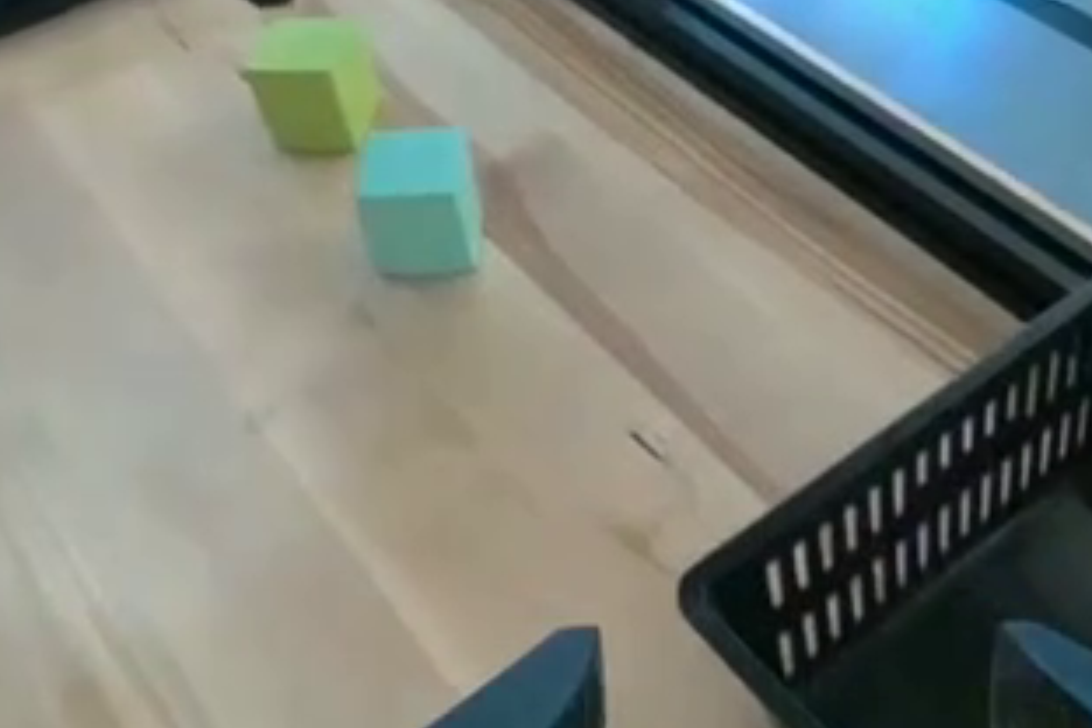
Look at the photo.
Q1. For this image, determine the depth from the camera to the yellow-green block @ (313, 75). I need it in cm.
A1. 36.0

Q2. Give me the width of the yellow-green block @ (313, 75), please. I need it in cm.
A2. 4.2

